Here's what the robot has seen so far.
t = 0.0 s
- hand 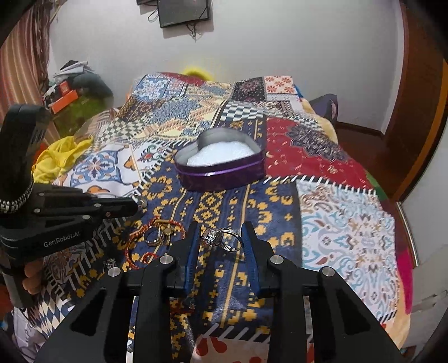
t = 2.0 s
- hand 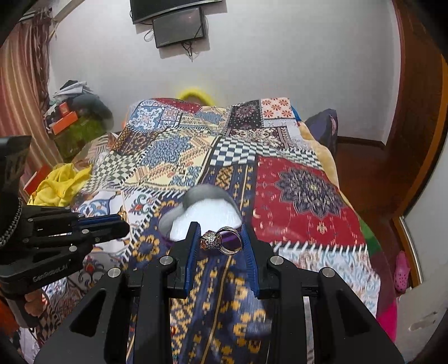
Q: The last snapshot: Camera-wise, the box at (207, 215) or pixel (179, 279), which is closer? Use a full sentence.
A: Between pixel (179, 279) and the box at (207, 215), the nearer to the camera turns out to be pixel (179, 279).
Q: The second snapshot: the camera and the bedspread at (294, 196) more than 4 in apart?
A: yes
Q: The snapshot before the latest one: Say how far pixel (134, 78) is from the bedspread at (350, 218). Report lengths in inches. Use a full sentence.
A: The distance from pixel (134, 78) to the bedspread at (350, 218) is 69.8 in.
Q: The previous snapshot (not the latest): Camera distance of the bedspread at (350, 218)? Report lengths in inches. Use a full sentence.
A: From the lens, the bedspread at (350, 218) is about 5.0 in away.
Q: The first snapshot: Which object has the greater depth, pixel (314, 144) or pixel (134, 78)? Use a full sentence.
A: Checking pixel (314, 144) against pixel (134, 78), the farther from the camera turns out to be pixel (134, 78).
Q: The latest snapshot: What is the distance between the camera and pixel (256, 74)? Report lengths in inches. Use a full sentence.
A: The distance from the camera to pixel (256, 74) is 44.5 in.
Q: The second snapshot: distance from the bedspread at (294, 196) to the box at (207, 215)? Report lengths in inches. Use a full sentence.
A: The distance separating the bedspread at (294, 196) and the box at (207, 215) is roughly 4.9 in.
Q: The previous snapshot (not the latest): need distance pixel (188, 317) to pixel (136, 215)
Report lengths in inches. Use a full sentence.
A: distance from pixel (188, 317) to pixel (136, 215) is roughly 5.0 in
